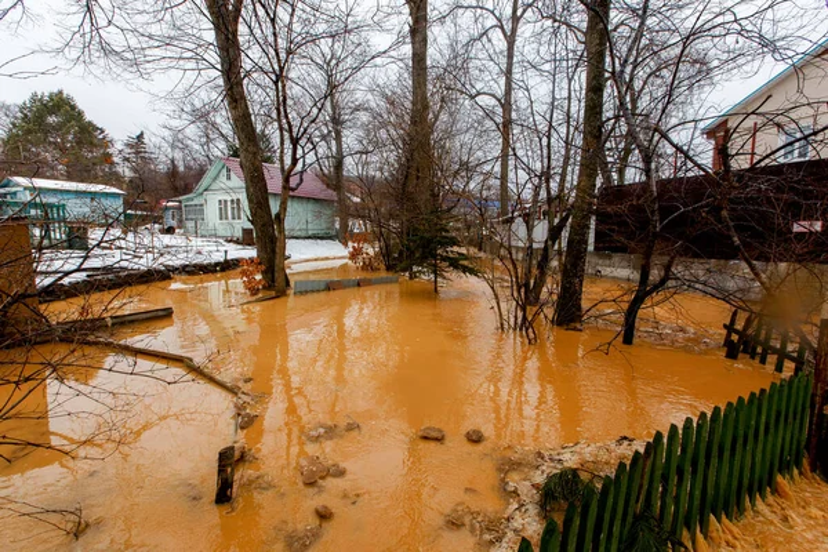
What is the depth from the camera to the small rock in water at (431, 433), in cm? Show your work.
Edge pixels: (418, 432), (445, 436)
Real size parallel to the image plane: about 24.0 cm
Size in pixels = sqrt((445 - 418)^2 + (436 - 432)^2) = 27 px
Focal length: about 390 px
Depth = focal length * real size / size in pixels = 390 * 24.0 / 27 = 346.7 cm
